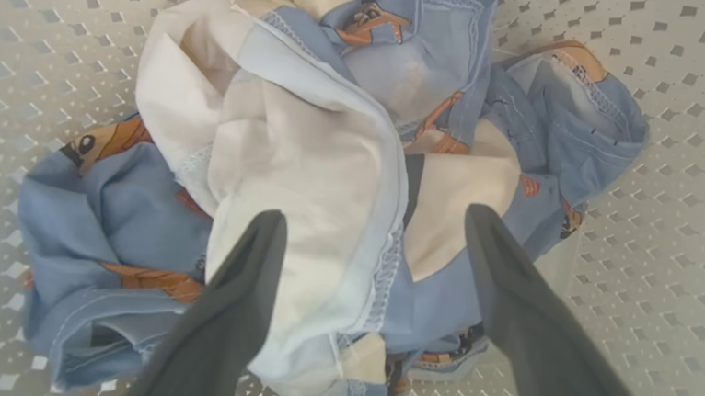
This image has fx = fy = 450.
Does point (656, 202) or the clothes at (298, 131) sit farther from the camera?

Point (656, 202).

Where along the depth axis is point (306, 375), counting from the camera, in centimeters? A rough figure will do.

17 cm.

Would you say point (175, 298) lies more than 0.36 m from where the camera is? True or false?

False.

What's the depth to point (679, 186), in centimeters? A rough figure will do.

17 cm.

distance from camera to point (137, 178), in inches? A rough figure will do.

7 in.

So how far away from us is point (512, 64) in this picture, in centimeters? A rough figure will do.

21 cm.

